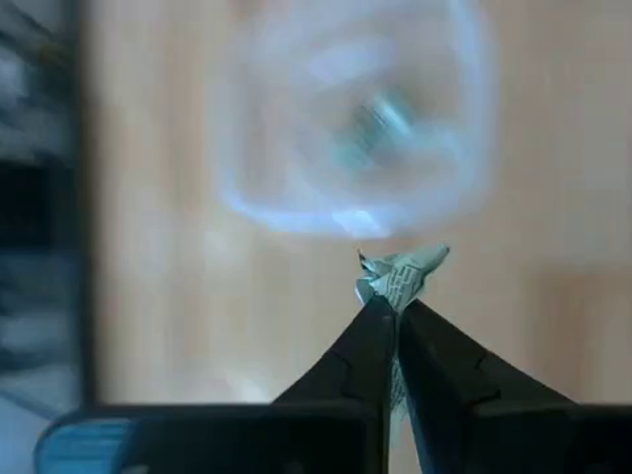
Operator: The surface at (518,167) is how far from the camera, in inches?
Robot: 7.0
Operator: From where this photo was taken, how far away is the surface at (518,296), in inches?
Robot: 7.0
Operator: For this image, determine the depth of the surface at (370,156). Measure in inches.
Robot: 8.9
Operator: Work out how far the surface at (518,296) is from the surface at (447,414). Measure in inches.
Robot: 5.2
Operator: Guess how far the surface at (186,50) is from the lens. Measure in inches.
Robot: 13.5
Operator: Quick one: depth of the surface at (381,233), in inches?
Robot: 8.7
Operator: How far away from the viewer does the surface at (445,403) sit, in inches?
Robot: 2.6
